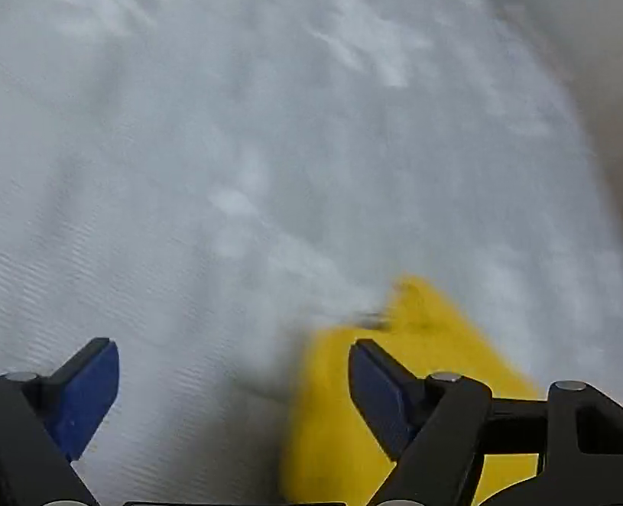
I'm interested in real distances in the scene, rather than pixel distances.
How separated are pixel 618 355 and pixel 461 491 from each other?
734 mm

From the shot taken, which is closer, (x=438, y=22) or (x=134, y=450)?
(x=134, y=450)

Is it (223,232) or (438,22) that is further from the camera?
(438,22)

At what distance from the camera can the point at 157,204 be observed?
23.9cm

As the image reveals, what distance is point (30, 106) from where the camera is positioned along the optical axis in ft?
0.680

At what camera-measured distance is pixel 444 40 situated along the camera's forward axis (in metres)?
0.682

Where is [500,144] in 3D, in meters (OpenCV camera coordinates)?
(0.228, -0.125, 0.650)

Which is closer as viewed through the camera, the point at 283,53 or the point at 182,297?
the point at 182,297

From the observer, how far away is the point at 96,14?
25.6 cm

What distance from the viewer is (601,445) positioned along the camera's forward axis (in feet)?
0.280

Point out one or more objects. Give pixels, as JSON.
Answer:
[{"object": "yellow case", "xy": [332, 433]}]

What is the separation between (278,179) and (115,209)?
0.356ft

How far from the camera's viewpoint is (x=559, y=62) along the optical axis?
1226mm

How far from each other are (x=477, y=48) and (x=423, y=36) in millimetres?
227

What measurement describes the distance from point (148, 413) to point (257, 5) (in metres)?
0.295

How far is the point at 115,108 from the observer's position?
9.50 inches

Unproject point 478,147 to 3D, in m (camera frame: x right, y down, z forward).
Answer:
(0.177, -0.108, 0.578)

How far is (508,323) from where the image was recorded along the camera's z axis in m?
0.453
